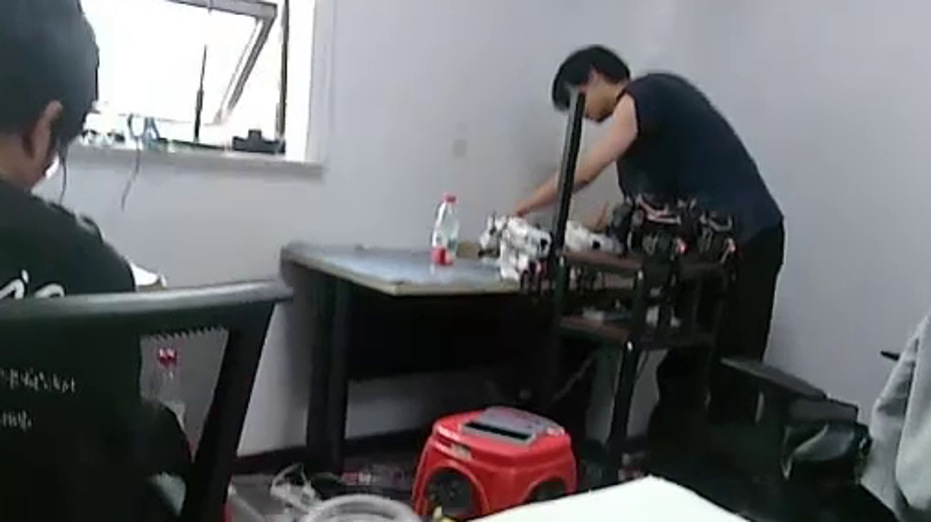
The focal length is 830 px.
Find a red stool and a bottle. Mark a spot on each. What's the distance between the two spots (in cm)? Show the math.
Red stool: pixel (490, 460), depth ≈ 154.6 cm
Bottle: pixel (446, 234), depth ≈ 217.0 cm
Difference across the image ≈ 52.6 cm
Depth difference = 217.0 − 154.6 = 62.4 cm
Straight-line distance = √(difference across the image² + depth difference²) = √(52.6² + 62.4²) = 81.6 cm
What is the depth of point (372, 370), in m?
2.257
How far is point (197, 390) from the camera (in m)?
0.607
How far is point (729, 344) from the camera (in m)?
2.091
